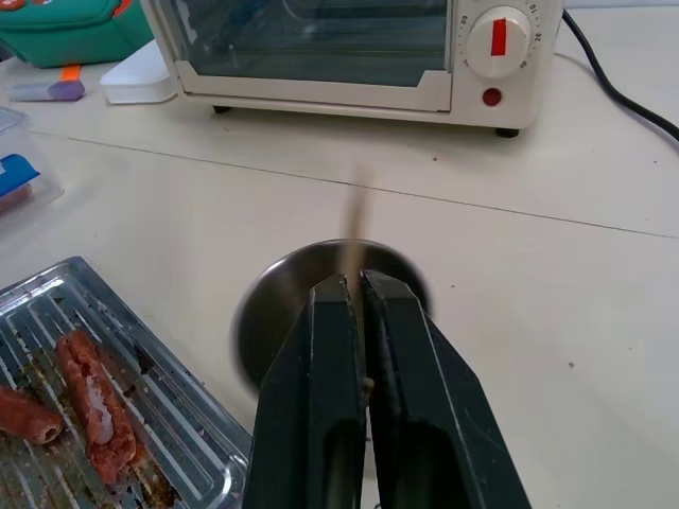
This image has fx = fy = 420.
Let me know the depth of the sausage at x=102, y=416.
208 millimeters or so.

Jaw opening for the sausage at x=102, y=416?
24 millimeters or so.

